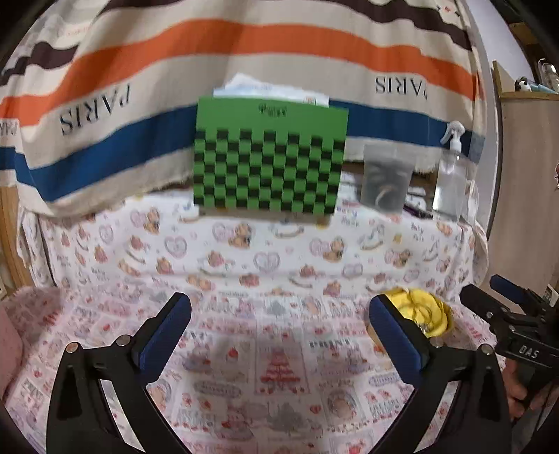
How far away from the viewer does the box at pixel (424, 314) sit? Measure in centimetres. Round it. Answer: The camera is 25 cm from the box at pixel (424, 314).
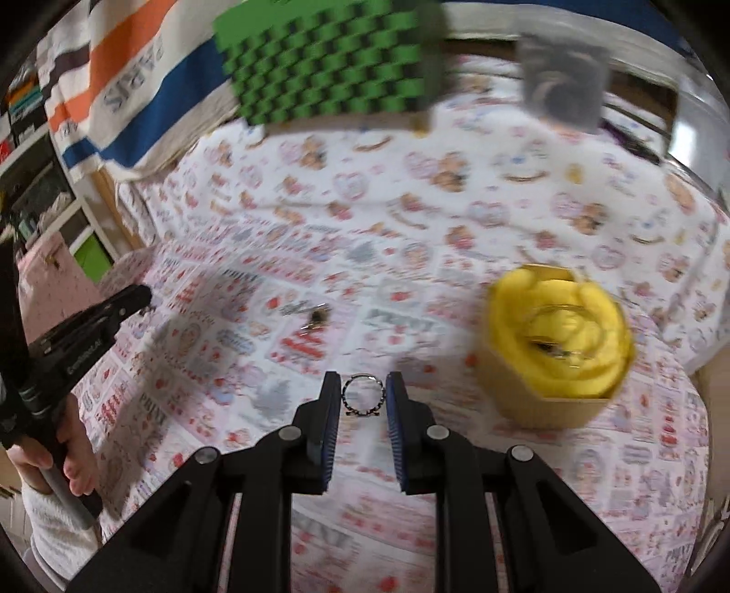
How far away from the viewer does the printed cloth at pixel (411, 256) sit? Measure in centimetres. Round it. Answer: The camera is 27 cm from the printed cloth at pixel (411, 256).
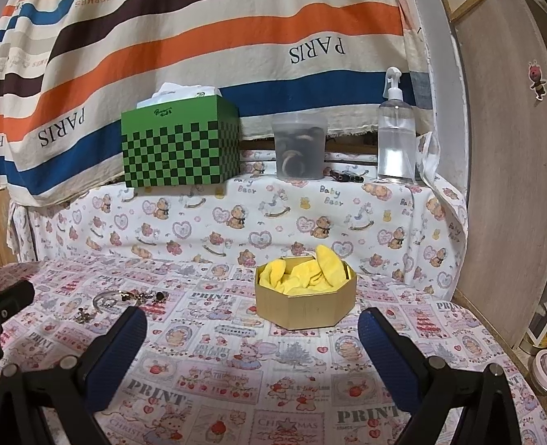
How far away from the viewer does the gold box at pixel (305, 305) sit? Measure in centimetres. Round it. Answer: The camera is 24 cm from the gold box at pixel (305, 305).
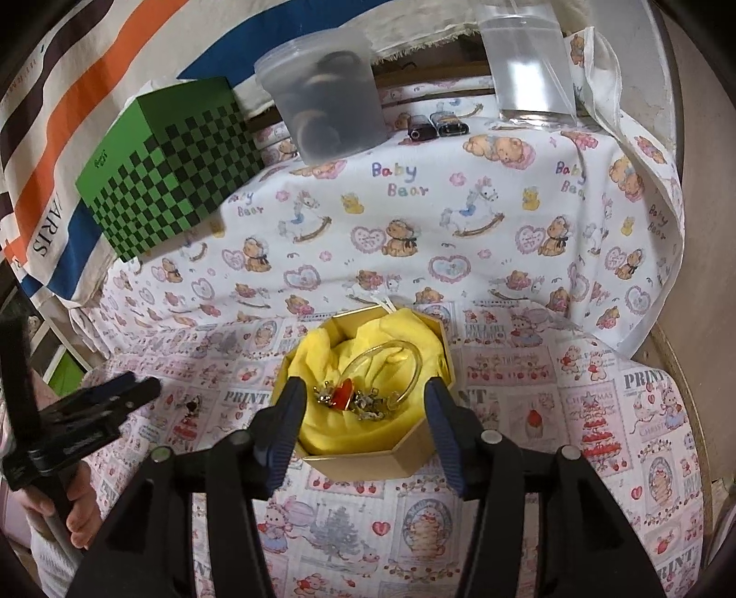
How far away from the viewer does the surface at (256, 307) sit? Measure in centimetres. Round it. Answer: The camera is 30 cm from the surface at (256, 307).
